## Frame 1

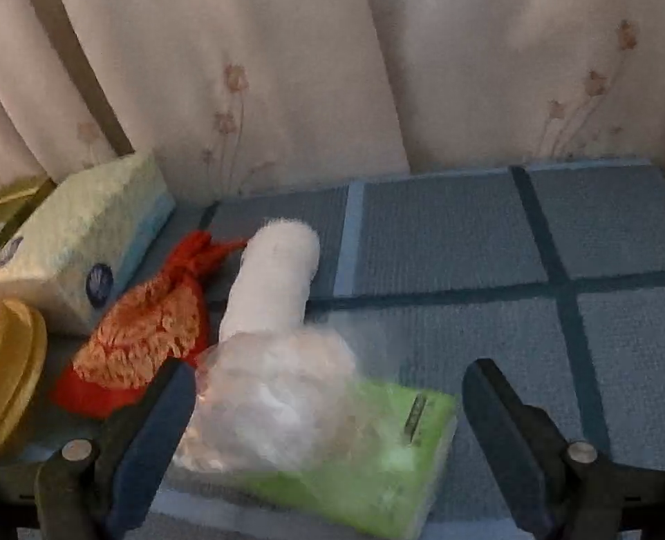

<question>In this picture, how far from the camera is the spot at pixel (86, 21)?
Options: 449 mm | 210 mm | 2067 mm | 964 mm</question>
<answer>210 mm</answer>
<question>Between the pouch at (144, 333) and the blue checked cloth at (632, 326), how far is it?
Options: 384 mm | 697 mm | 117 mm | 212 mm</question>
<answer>212 mm</answer>
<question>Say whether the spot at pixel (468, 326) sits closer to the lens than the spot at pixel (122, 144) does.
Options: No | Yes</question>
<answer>Yes</answer>
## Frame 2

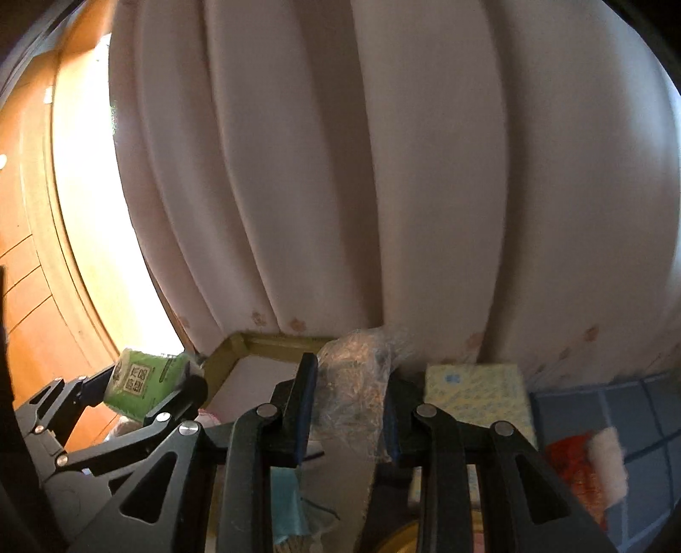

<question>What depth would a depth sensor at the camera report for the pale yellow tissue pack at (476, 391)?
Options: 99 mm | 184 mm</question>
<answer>184 mm</answer>
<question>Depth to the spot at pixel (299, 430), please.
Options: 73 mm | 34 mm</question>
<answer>73 mm</answer>
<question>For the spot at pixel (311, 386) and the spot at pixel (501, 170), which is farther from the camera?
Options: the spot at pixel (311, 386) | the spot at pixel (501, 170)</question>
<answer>the spot at pixel (501, 170)</answer>
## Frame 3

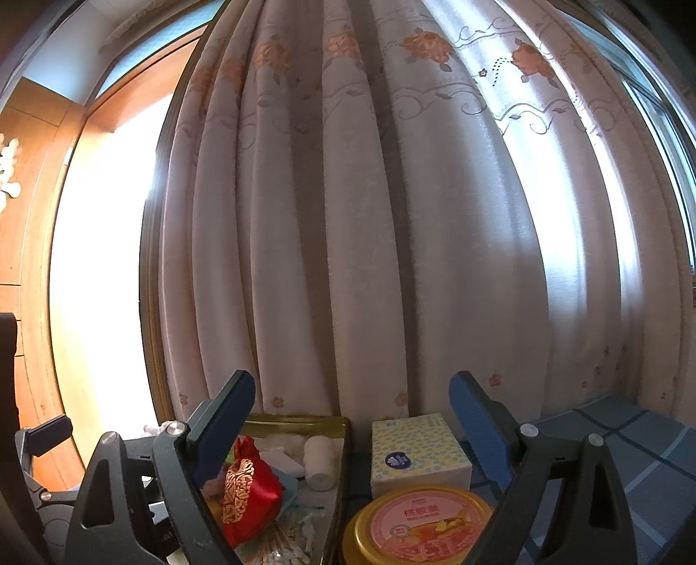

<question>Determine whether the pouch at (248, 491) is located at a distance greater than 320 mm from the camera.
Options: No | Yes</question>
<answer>No</answer>
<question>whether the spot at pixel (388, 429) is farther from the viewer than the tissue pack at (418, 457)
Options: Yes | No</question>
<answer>Yes</answer>
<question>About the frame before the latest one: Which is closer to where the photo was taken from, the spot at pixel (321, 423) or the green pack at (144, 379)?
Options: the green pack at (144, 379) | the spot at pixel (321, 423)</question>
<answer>the spot at pixel (321, 423)</answer>
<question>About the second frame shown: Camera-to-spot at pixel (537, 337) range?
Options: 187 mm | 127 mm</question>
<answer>187 mm</answer>
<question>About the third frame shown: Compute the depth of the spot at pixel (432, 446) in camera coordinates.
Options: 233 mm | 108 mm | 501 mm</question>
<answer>233 mm</answer>
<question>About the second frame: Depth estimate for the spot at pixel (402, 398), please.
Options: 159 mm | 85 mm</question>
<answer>85 mm</answer>
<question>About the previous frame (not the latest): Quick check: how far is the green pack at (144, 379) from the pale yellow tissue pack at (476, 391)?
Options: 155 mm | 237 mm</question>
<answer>237 mm</answer>
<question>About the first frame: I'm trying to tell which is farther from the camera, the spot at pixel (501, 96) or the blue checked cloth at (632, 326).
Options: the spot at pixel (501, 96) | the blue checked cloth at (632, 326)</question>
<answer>the spot at pixel (501, 96)</answer>
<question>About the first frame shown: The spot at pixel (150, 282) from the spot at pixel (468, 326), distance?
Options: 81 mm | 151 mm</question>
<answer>151 mm</answer>
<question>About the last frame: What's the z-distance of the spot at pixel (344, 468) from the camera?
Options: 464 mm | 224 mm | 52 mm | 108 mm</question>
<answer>224 mm</answer>
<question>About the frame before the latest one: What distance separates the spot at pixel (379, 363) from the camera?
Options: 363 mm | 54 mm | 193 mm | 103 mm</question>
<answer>103 mm</answer>
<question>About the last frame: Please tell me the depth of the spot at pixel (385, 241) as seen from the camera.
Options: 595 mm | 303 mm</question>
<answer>303 mm</answer>
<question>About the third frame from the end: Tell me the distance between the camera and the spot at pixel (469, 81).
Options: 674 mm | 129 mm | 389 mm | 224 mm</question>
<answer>224 mm</answer>
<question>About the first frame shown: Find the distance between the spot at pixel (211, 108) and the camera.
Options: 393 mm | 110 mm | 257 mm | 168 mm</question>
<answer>257 mm</answer>
